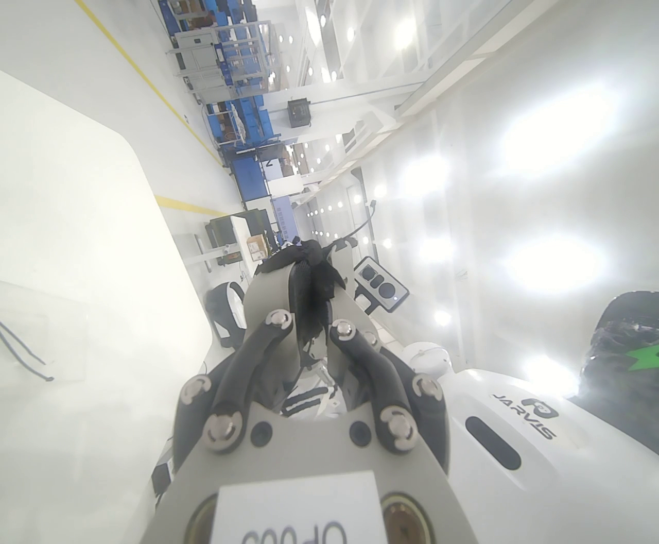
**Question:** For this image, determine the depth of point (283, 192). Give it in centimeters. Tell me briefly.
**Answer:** The camera is separated from point (283, 192) by 741.8 cm.

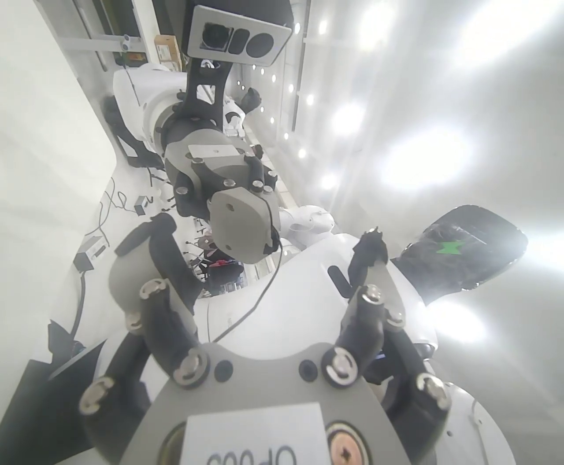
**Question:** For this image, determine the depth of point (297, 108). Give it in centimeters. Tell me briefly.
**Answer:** The camera is separated from point (297, 108) by 686.3 cm.

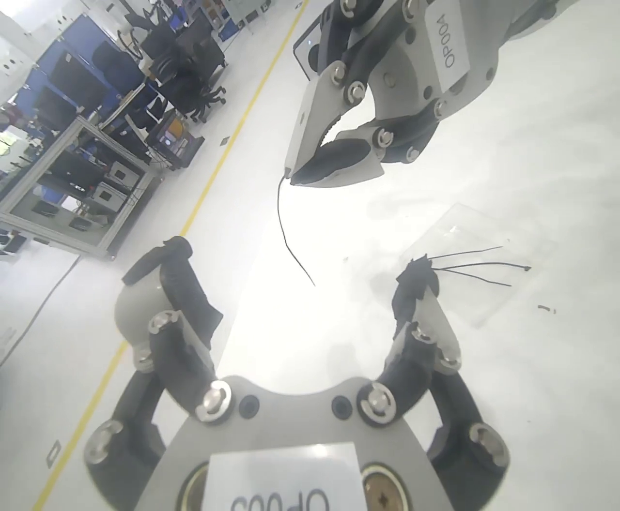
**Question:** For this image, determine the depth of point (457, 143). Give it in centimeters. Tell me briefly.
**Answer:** The camera is separated from point (457, 143) by 32.7 cm.

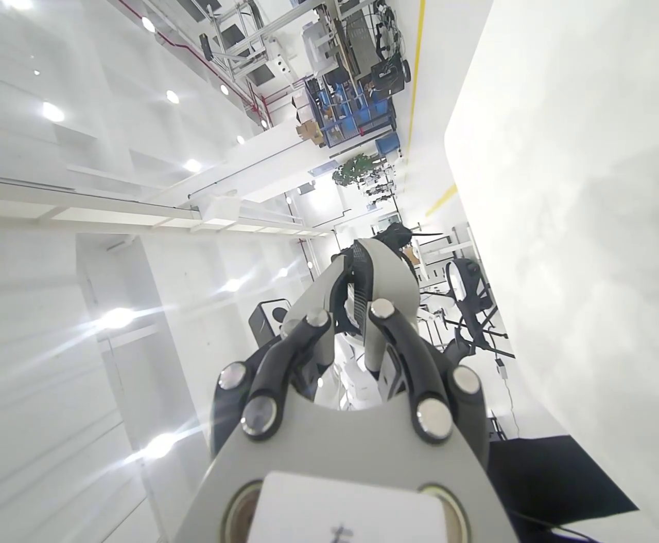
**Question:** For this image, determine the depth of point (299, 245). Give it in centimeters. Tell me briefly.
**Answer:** The camera is separated from point (299, 245) by 1049.6 cm.

